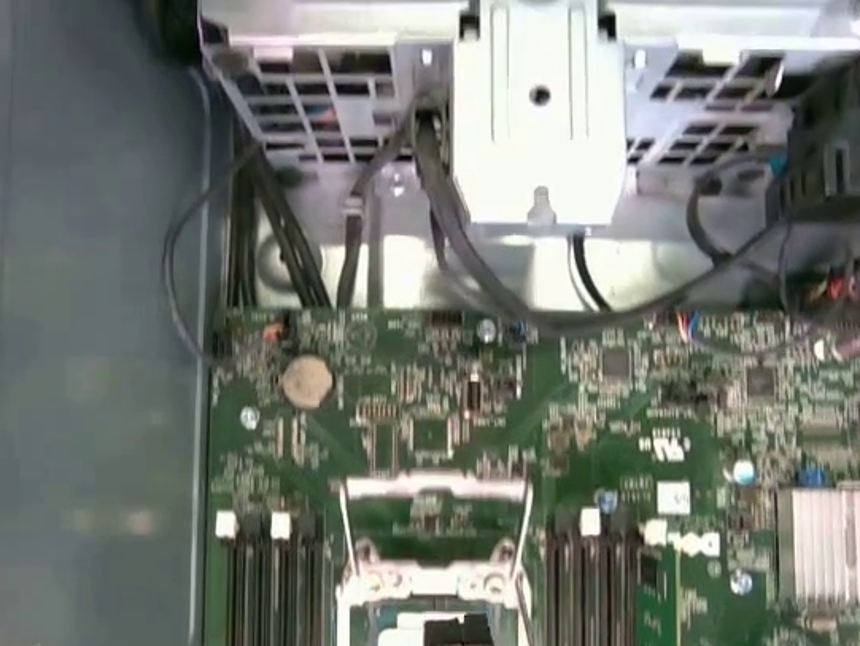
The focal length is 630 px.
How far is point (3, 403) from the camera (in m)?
0.127
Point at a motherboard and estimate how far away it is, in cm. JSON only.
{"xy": [682, 517], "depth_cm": 24.8}
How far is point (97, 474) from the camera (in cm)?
17.1
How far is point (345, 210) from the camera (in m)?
0.269
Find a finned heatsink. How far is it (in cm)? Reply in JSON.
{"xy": [844, 537], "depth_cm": 23.7}
